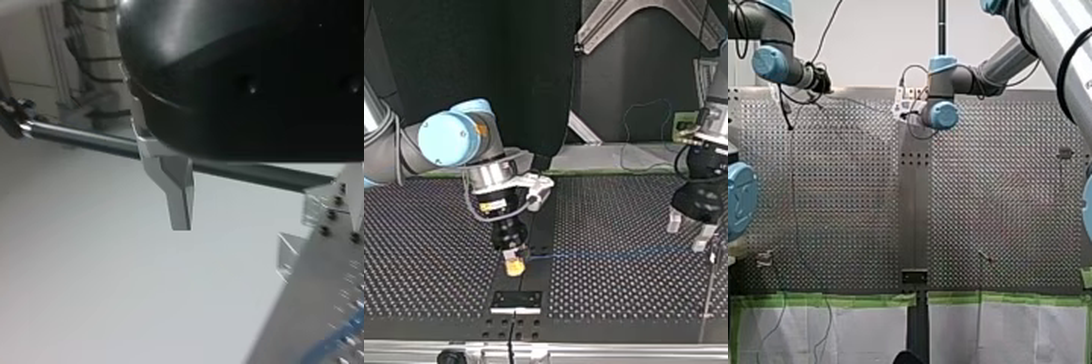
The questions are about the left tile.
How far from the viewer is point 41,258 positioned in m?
1.549

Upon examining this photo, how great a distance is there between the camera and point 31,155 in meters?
2.212

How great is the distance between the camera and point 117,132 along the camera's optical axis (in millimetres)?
2407

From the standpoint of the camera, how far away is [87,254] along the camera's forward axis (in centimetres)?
155.7

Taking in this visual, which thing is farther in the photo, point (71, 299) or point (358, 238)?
point (71, 299)

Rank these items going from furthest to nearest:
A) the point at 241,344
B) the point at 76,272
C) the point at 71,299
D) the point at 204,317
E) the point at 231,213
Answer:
the point at 231,213 > the point at 76,272 > the point at 71,299 > the point at 204,317 > the point at 241,344

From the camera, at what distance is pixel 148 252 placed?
154.8cm

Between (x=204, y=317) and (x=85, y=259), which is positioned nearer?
(x=204, y=317)

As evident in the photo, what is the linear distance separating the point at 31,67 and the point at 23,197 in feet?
2.210

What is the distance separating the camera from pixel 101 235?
1.645 m

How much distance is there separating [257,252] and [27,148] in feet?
4.215

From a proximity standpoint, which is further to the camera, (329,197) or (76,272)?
(76,272)

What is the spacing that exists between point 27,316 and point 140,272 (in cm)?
33.3

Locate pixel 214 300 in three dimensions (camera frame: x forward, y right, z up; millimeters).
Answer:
(1341, 95, -350)

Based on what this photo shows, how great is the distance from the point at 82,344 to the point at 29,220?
2.180 ft

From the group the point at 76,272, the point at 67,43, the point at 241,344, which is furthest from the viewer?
the point at 67,43

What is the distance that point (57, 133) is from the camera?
2.515 ft

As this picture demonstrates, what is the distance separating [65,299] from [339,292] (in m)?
1.140

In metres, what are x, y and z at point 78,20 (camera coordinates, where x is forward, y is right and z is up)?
(2.162, -0.457, 0.720)

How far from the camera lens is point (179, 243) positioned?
5.207 feet

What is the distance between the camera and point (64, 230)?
168.6 cm

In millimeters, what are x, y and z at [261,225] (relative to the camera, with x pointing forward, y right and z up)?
(1667, 291, -159)

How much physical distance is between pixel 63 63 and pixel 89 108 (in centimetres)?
24.1
